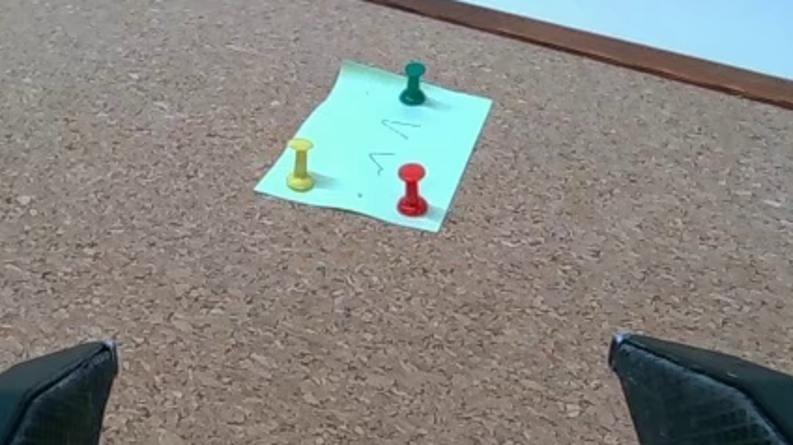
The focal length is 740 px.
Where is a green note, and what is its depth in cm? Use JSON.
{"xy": [365, 133], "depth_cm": 22.0}
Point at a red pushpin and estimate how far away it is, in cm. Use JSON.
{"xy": [410, 204], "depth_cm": 18.9}
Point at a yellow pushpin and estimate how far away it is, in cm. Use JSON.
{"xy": [298, 180], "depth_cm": 19.7}
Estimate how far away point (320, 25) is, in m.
0.286
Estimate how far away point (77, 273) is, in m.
0.171
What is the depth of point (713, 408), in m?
0.080
